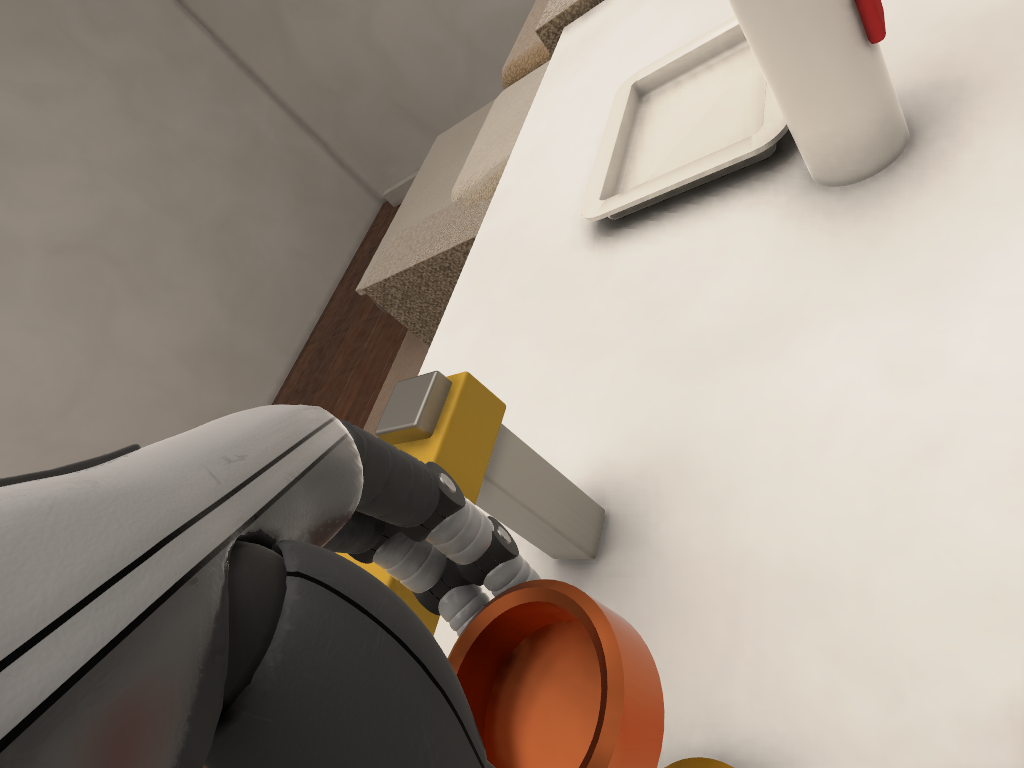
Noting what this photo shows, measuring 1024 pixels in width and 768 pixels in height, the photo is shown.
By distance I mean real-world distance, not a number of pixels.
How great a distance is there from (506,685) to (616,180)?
18.22 inches

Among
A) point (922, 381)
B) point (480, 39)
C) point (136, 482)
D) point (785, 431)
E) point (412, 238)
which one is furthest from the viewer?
point (480, 39)

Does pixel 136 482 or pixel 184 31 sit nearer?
pixel 136 482

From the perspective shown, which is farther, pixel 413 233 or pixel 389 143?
pixel 389 143

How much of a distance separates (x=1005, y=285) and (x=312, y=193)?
150.84 inches

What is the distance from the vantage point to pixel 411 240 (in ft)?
4.850

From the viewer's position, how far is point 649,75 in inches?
23.56

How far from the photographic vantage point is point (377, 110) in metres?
3.507

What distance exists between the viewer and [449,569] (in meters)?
0.186

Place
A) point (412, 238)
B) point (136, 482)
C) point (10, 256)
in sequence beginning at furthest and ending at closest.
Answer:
point (10, 256) > point (412, 238) > point (136, 482)

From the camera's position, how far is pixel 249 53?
3421mm

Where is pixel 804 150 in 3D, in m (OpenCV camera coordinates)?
(0.177, -0.141, 0.381)

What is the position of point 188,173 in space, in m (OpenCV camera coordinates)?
(-1.618, -1.053, 3.153)

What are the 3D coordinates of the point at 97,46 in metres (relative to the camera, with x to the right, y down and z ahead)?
(-1.930, -1.572, 2.936)

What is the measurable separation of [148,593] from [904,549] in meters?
0.271

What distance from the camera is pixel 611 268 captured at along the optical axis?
49.1 cm

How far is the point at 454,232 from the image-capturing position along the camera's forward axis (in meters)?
1.337

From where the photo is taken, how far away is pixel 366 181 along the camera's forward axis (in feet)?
13.028

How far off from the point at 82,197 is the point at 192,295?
1.940 feet

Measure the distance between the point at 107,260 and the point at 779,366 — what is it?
3186 mm

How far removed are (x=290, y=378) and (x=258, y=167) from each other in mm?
1189

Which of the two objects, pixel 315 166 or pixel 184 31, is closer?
pixel 184 31

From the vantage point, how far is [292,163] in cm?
362.4
